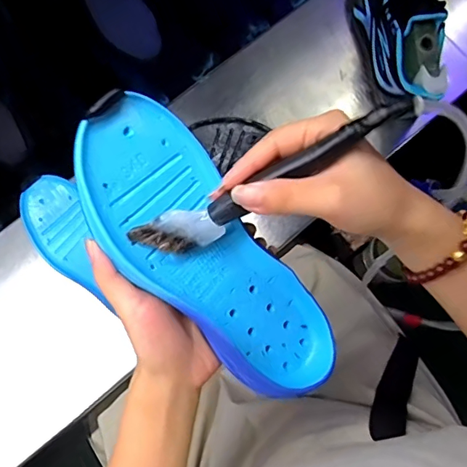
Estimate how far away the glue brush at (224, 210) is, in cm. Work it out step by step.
Opposite edges: (142, 246), (423, 107)
True size parallel to the image plane ~ 18.5 cm
Size in pixels = sqrt((423 - 142)**2 + (246 - 107)**2) = 313 px
Focal length ~ 480 px
Distance from the camera = focal length * true size / size in pixels = 480 * 18.5 / 313 = 28.4 cm
